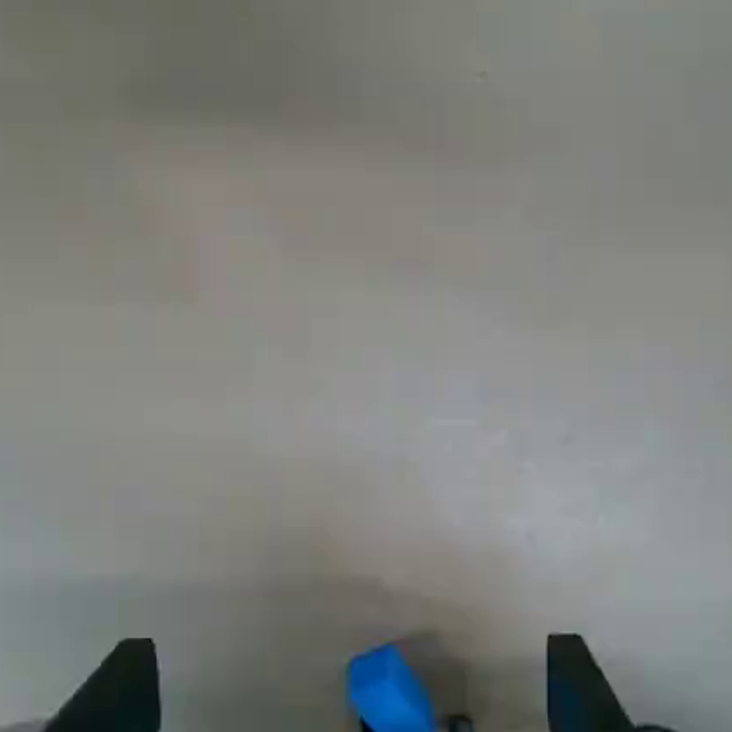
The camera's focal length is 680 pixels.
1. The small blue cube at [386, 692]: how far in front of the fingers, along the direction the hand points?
0.092 meters
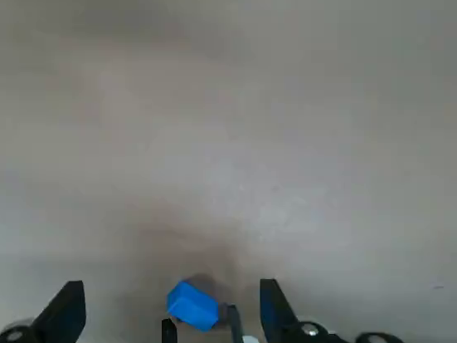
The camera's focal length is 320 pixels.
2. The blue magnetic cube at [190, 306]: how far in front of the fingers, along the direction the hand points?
0.085 meters
